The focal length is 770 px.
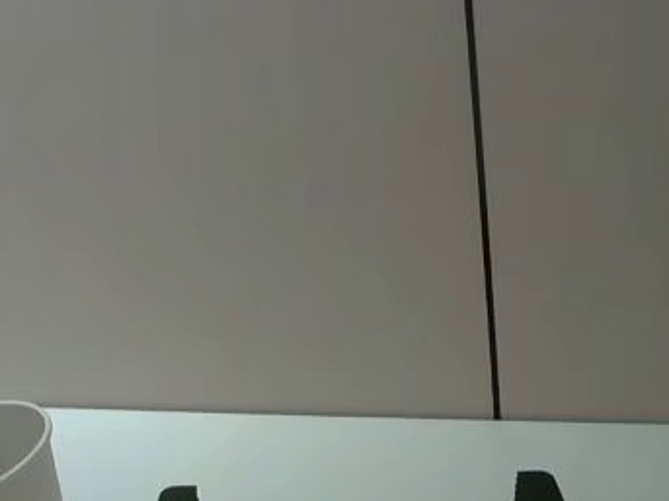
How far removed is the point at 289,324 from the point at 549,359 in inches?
6.73

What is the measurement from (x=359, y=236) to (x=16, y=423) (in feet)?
0.730

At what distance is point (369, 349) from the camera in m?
0.511

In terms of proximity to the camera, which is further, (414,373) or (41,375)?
(41,375)

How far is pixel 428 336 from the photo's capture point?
49.6 centimetres

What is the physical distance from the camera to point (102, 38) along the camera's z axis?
18.60 inches

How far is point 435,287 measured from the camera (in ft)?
1.578

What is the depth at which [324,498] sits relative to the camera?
0.460m

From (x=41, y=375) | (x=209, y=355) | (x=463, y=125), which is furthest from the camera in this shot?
(x=41, y=375)

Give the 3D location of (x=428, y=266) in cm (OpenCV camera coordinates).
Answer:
(5.8, 1.0, 47.6)

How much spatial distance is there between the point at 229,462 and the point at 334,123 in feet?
0.760

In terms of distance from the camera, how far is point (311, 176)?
1.553 feet

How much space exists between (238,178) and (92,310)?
0.536 ft

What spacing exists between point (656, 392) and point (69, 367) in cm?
41.9

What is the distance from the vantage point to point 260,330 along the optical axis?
0.528m

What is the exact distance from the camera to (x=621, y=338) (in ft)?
1.513

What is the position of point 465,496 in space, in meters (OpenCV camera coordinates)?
(0.077, 0.145, 0.446)

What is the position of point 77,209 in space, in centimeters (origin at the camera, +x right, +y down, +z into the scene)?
(-17.6, -2.8, 52.7)

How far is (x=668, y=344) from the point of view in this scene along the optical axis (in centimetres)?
45.5

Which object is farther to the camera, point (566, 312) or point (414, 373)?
point (414, 373)

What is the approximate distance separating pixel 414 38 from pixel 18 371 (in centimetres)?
40.2

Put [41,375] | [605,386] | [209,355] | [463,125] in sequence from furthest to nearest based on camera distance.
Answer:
1. [41,375]
2. [209,355]
3. [605,386]
4. [463,125]
